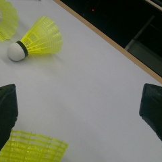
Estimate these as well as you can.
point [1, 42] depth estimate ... 0.23 m
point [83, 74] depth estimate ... 0.27 m
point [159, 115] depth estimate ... 0.08 m
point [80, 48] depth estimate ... 0.34 m
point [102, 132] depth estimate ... 0.20 m
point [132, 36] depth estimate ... 1.59 m
